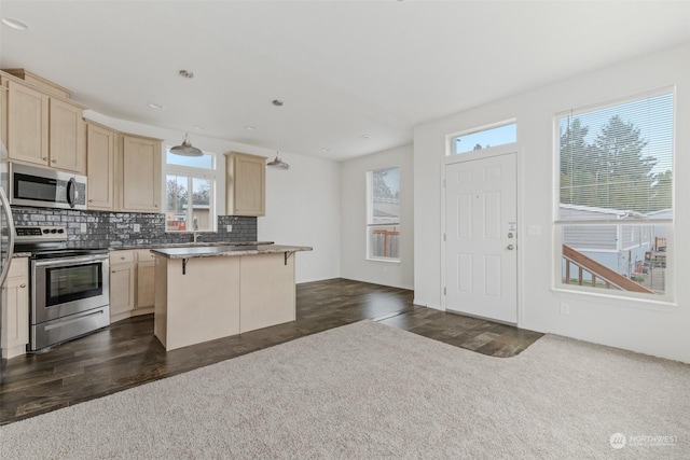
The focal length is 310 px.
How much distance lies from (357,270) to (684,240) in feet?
17.1

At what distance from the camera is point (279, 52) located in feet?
9.41

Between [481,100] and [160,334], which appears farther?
[481,100]

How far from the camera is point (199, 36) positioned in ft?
8.70

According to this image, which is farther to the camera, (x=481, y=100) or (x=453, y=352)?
(x=481, y=100)

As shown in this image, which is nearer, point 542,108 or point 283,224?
point 542,108

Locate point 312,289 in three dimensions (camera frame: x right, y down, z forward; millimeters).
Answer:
(-637, 1149, 6043)

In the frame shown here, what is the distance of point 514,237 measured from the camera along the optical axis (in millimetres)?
3797

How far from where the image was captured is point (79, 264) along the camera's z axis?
337cm

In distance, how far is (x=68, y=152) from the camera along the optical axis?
3.53 meters

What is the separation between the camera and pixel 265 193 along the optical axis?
20.0 ft

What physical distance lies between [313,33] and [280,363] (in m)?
2.82

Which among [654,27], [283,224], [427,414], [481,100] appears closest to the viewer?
[427,414]

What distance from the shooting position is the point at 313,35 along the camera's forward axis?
2.62 m

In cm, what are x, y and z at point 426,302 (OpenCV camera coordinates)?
(123, 109, 472)

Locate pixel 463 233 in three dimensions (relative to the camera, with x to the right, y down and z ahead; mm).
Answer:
(1616, 44, 4270)

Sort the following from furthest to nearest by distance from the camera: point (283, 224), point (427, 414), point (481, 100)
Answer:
point (283, 224)
point (481, 100)
point (427, 414)

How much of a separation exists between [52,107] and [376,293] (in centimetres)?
503

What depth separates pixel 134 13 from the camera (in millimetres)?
2383

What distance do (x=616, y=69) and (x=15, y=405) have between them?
568 centimetres

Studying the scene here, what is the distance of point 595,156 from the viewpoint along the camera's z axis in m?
3.25

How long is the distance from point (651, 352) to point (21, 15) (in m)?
6.01

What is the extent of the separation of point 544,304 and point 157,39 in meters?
4.72
